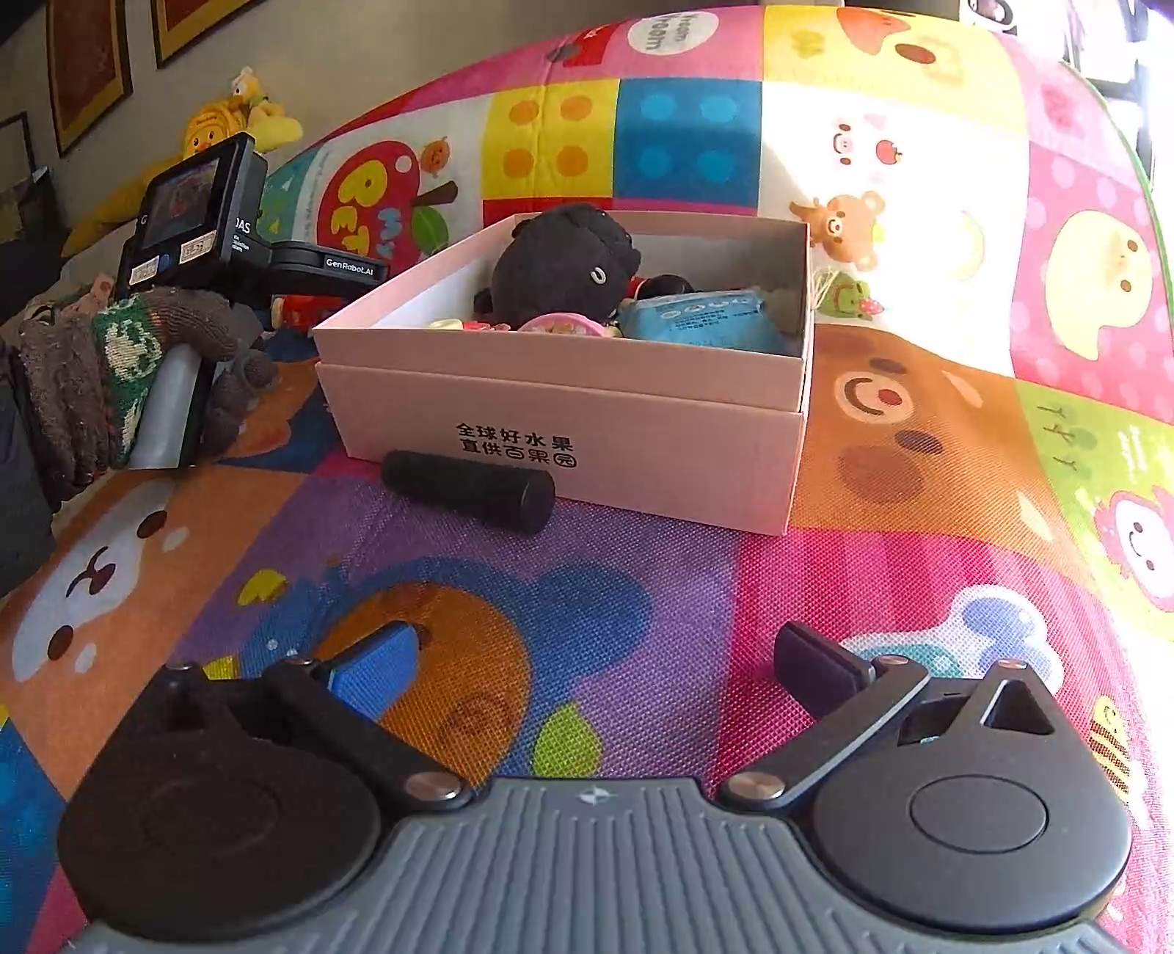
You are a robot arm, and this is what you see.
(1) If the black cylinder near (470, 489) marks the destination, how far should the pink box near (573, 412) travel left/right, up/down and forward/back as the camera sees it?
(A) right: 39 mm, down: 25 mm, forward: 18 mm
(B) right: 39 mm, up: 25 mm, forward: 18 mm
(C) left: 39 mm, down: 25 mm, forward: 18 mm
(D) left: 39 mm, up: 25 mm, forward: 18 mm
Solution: C
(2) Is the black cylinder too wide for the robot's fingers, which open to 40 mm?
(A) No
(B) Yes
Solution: A
